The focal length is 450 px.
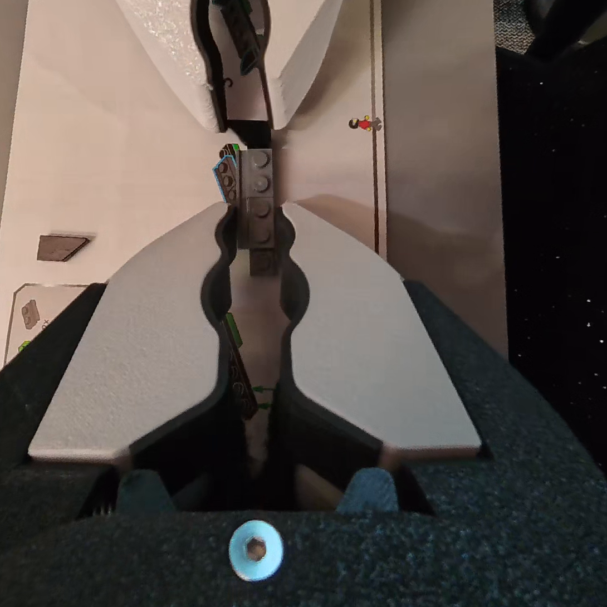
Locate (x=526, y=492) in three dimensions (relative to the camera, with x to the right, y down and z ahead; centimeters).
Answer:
(2.8, 2.3, 6.6)

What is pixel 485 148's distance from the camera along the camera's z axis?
0.16 m

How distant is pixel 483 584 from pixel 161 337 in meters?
0.06

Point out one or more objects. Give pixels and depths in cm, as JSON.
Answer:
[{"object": "grey studded Lego plate", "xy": [260, 183], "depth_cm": 13.5}, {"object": "open instruction booklet", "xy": [98, 138], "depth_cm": 13.9}]

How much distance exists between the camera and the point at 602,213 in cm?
17.7

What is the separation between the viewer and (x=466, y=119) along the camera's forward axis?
6.18 inches

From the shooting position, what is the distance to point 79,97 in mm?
138

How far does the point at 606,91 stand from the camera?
201mm

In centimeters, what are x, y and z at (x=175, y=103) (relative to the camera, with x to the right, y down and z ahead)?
(-4.5, -7.0, 14.3)

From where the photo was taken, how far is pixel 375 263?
10.2 cm

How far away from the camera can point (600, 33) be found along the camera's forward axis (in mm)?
892

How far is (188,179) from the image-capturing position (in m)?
0.14
